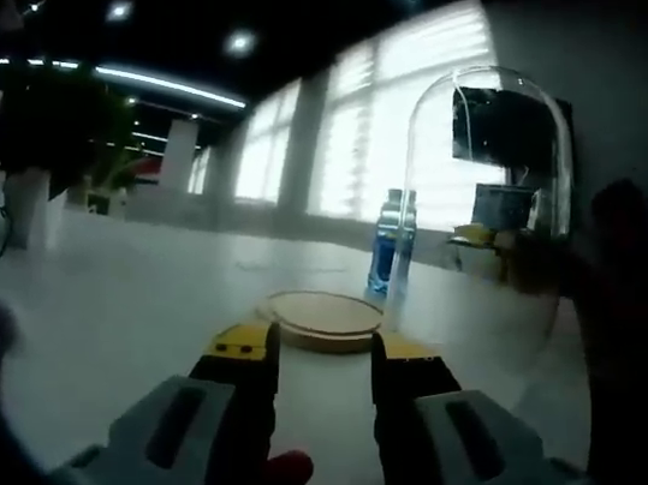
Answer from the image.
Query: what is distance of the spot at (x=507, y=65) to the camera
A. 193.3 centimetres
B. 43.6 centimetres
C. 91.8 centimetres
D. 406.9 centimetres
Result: C
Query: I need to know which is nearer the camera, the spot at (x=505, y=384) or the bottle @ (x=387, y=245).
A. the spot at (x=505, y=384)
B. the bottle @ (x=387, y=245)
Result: A
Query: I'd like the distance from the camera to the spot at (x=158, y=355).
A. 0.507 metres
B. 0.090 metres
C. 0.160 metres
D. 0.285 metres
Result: C
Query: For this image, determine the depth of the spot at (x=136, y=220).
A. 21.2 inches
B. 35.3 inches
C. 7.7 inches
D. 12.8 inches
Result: B
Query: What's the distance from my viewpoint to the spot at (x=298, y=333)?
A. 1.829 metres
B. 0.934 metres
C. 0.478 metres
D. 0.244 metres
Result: D
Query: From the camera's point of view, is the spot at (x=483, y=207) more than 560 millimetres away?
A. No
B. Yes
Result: B
